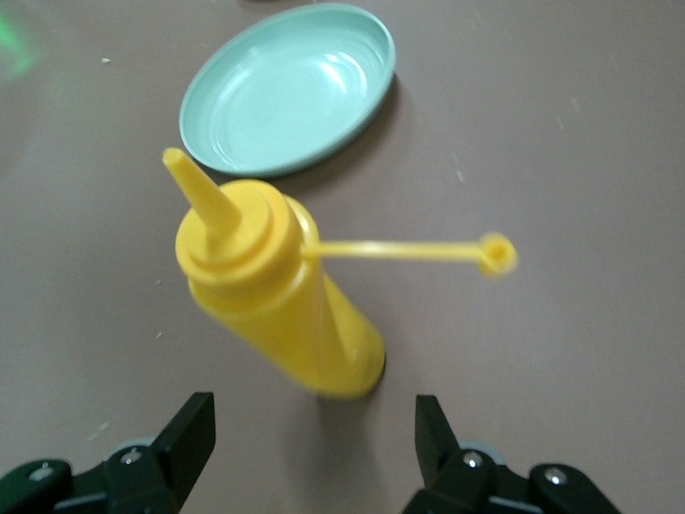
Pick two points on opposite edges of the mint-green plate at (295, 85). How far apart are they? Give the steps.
Real size ~ 19.5 cm
Opposite edges: (187, 146), (391, 37)
Size in the image = sqrt((391 - 187)**2 + (146 - 37)**2) = 231 px
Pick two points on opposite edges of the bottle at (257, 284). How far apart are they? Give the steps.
Real size ~ 4.5 cm
Opposite edges: (226, 326), (310, 217)
Size in the image = sqrt((310 - 226)**2 + (326 - 217)**2) = 138 px
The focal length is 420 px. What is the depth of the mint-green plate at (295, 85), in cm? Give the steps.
Depth = focal length * real size / size in the image = 420 * 19.5 / 231 = 35.5 cm
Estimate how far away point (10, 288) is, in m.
0.372
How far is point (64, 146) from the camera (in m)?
0.458
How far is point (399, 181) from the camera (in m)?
0.299
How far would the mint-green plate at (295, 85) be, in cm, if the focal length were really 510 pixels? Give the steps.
Depth = focal length * real size / size in the image = 510 * 19.5 / 231 = 43.1 cm
